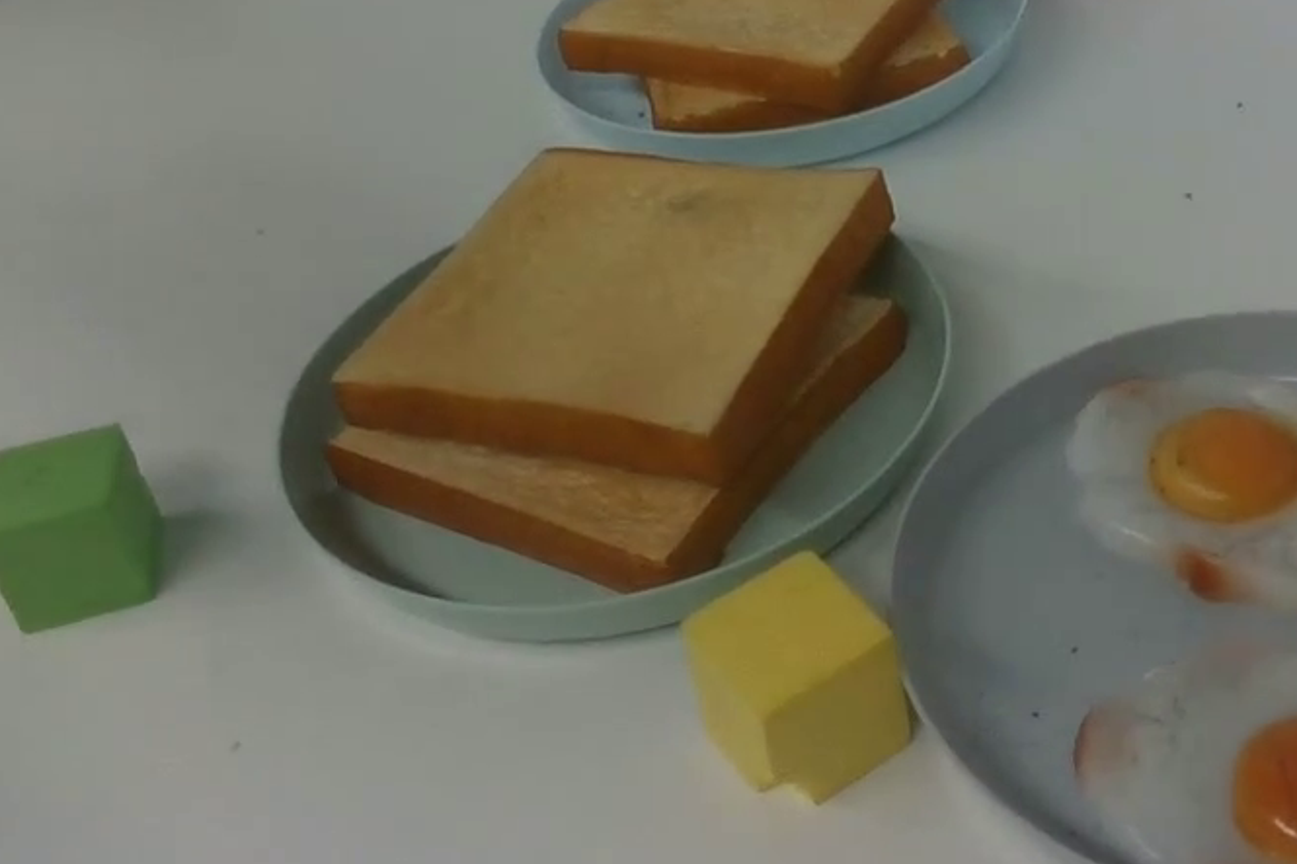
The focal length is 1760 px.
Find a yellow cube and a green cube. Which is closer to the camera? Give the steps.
Yellow cube: at (792, 650), depth ≈ 37.5 cm
Green cube: at (63, 517), depth ≈ 44.7 cm
Comparison: 37.5 < 44.7
Closer: yellow cube
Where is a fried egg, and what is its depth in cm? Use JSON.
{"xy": [1233, 494], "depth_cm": 43.0}
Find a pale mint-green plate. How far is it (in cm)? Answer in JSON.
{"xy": [471, 586], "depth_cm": 45.2}
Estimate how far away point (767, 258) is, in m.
0.480
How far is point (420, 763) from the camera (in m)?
0.411
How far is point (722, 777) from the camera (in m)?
0.394
